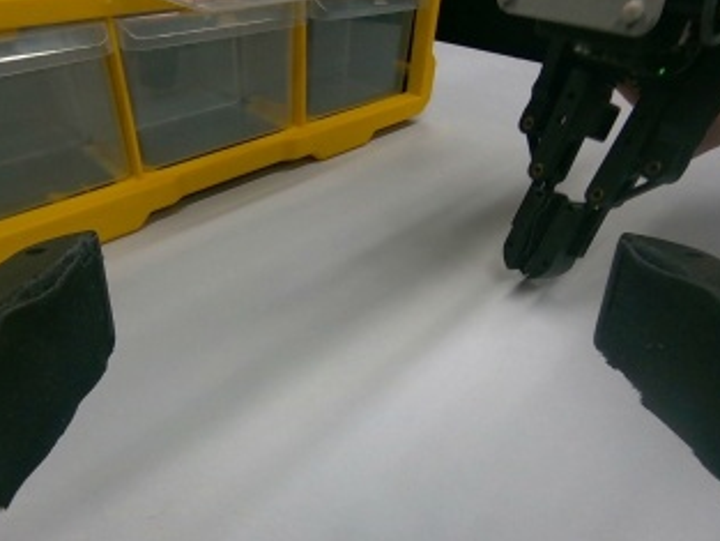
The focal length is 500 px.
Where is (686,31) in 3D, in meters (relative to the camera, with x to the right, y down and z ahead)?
(0.116, -0.085, 0.187)

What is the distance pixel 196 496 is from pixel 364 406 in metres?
0.067

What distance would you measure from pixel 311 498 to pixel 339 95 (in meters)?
0.286

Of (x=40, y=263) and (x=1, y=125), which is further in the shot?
(x=1, y=125)

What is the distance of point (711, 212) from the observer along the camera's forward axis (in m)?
0.335

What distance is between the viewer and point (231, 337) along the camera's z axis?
21.3cm

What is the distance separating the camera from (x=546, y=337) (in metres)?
0.229

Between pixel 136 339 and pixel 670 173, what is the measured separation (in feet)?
0.749

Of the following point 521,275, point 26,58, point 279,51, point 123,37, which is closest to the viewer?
point 26,58

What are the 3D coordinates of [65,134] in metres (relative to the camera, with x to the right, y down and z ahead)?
(-0.144, -0.066, 0.231)

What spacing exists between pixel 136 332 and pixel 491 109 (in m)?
0.382

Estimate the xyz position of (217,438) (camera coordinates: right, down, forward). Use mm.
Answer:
(-51, 59, 172)

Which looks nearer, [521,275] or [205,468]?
[205,468]

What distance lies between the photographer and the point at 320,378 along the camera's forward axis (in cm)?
19.8

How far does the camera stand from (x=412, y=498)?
6.36 inches

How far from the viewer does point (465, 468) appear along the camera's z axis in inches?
6.79

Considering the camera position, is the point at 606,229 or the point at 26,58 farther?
the point at 606,229

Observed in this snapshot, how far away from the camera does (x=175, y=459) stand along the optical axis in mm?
165

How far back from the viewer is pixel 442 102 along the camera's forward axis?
479mm

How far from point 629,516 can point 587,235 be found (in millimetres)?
117

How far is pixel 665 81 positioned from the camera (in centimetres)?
19.7

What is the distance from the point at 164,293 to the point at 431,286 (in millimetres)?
130

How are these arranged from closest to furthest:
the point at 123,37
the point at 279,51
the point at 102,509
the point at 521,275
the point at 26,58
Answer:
1. the point at 102,509
2. the point at 26,58
3. the point at 123,37
4. the point at 521,275
5. the point at 279,51
